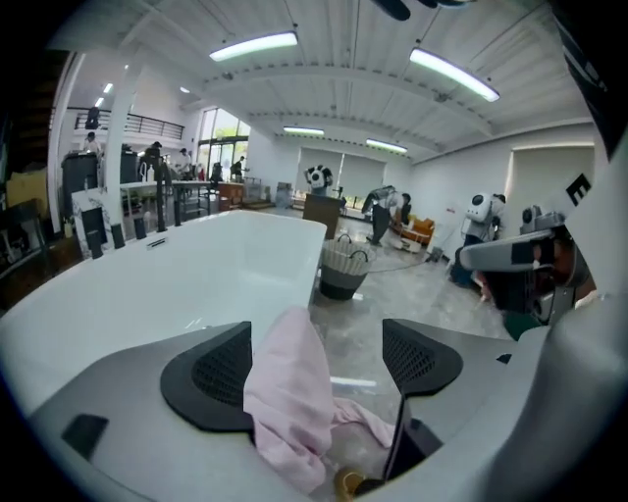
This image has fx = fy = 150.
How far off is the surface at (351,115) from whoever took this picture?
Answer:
2.867 m
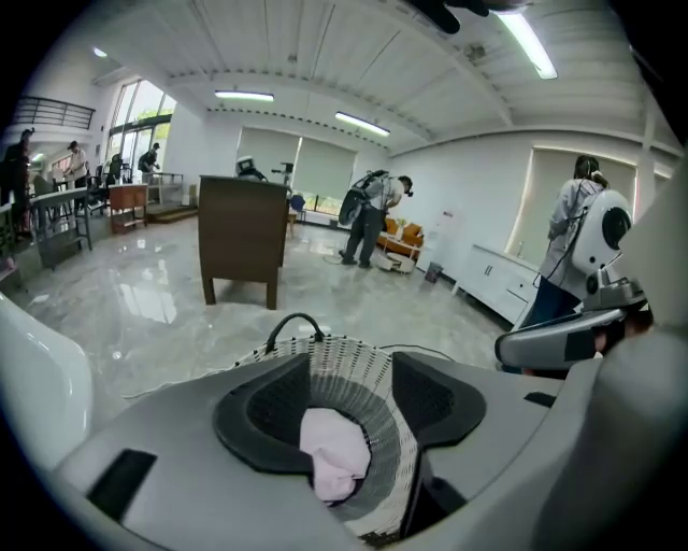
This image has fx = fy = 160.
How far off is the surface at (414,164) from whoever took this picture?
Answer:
3.573 m
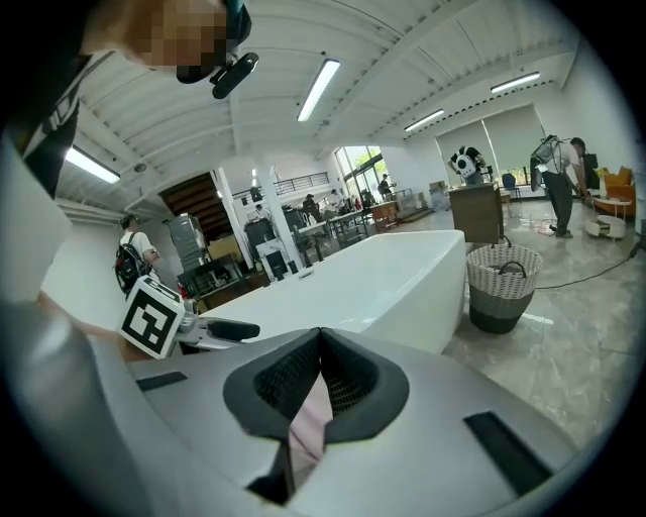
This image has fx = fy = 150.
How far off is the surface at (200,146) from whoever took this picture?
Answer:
1.982 m
